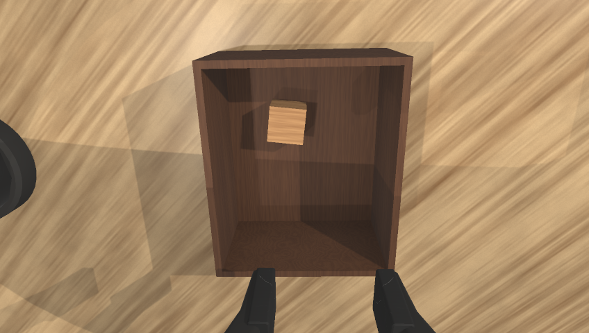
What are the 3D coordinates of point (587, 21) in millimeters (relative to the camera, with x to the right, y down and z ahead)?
(201, -100, 261)

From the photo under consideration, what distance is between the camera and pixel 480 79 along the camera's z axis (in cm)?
27.7

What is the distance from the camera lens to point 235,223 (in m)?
0.308

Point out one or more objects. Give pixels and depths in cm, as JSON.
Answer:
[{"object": "bin", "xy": [316, 182], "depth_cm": 30.5}, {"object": "cube", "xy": [287, 121], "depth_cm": 26.2}]

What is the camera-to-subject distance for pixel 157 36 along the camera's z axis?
0.888ft

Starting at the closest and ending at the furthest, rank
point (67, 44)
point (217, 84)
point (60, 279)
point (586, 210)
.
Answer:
point (217, 84), point (67, 44), point (586, 210), point (60, 279)

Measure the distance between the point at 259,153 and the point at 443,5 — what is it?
167mm

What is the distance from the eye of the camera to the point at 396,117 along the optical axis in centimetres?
22.5

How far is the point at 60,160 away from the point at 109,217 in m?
0.060

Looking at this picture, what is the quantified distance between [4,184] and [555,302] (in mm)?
471

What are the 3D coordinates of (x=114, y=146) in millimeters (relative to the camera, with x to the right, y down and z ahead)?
(-142, -16, 301)

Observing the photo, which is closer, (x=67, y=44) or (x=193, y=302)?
(x=67, y=44)

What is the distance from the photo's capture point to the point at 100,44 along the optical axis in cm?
27.4

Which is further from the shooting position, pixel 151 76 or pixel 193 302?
pixel 193 302

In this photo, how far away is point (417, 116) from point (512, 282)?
0.181 meters

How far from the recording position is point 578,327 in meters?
0.355

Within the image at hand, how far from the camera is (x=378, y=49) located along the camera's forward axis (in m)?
0.255

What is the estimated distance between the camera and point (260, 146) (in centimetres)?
29.5
